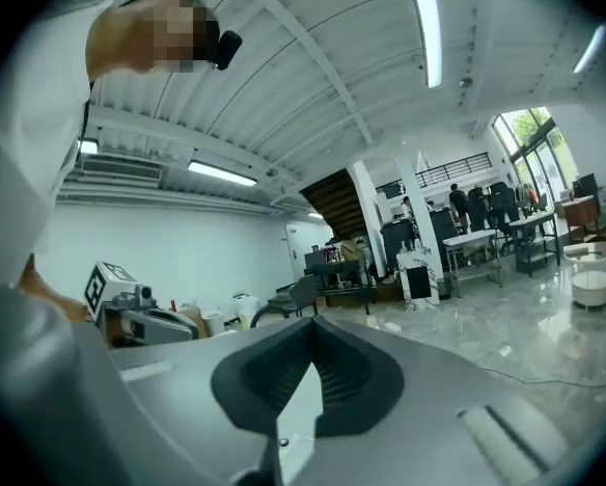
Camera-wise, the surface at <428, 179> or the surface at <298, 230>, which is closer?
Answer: That would be the surface at <298, 230>.
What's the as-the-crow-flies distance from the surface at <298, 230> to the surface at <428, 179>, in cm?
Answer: 720cm
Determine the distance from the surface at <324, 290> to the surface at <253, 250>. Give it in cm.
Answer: Best guess: 215cm.
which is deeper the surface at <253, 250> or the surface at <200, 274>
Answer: That would be the surface at <253, 250>.
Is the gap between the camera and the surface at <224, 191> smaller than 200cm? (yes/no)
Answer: no
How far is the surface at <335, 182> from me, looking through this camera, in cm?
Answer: About 354cm from the camera.
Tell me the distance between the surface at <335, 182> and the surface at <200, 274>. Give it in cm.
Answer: It comes to 359cm.
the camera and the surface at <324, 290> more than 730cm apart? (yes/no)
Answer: no
